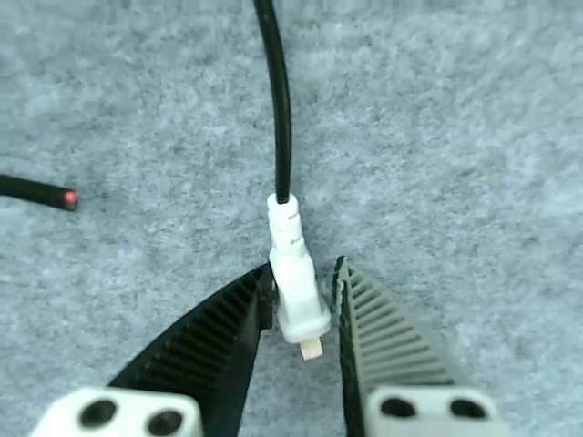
In camera coordinates, the white two-prong plug seen at (296, 289) has a depth of 12 centimetres.
Pixel (144, 249) and the white two-prong plug seen at (296, 289) sit about 5 centimetres from each other.
Seen from the camera, pixel (154, 35) lies at a depth of 9 centimetres.
The Euclidean distance from pixel (533, 86) to pixel (414, 200) measures 4 centimetres.
